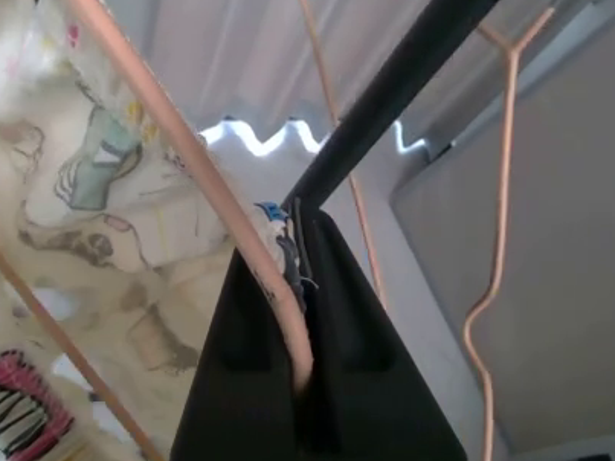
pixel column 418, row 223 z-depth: 1.53 metres.
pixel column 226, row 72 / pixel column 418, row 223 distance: 0.72 metres.
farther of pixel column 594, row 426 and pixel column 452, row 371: Pixel column 452, row 371.
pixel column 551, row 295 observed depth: 1.24 metres.
